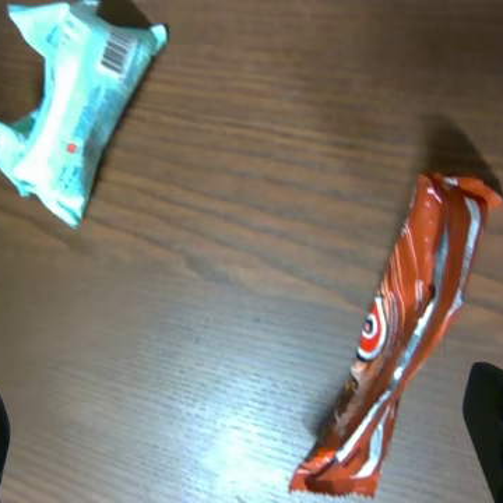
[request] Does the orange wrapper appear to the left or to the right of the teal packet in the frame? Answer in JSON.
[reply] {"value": "right"}
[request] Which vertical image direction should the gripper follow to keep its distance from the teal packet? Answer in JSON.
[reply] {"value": "down"}
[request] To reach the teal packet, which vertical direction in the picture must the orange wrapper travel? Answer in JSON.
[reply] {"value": "up"}
